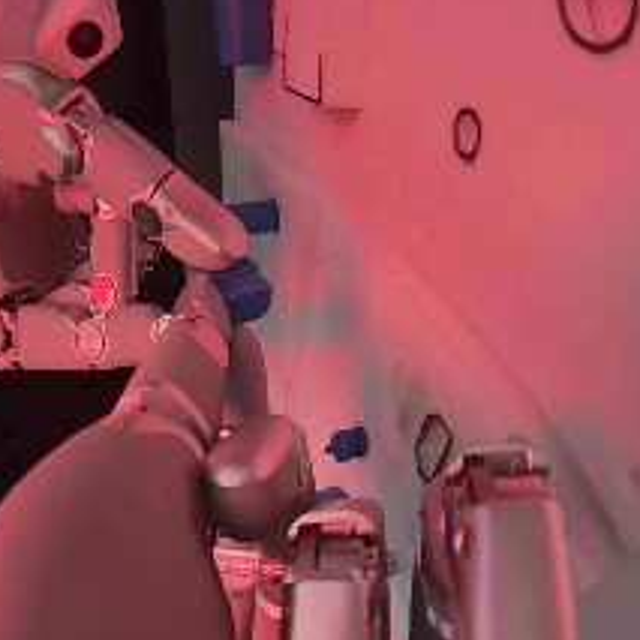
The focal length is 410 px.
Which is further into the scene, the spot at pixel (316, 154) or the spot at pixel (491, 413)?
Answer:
the spot at pixel (316, 154)
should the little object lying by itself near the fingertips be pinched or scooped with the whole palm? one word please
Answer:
pinched
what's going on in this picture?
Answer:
a jointed robot hand is reaching toward some small objects on a pale surface, all under a strong reddish light.
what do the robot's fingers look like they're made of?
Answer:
they look like smooth metal or hard plastic.
